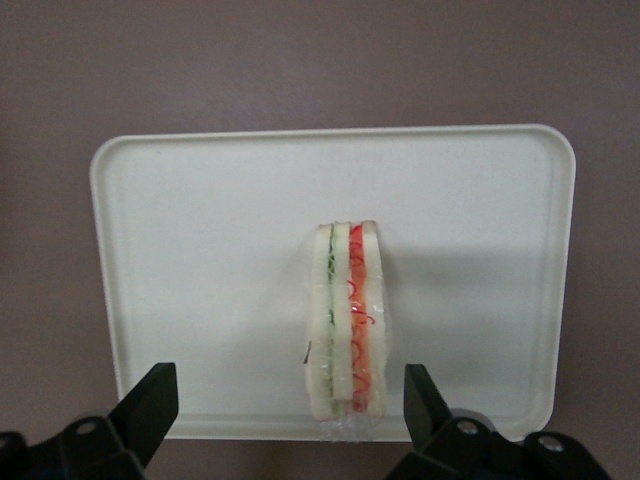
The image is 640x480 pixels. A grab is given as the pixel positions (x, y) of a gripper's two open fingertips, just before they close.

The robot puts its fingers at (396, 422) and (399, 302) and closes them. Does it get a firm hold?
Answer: No

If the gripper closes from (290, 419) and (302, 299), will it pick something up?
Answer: No

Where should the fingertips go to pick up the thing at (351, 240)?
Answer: [[281, 346], [415, 342]]

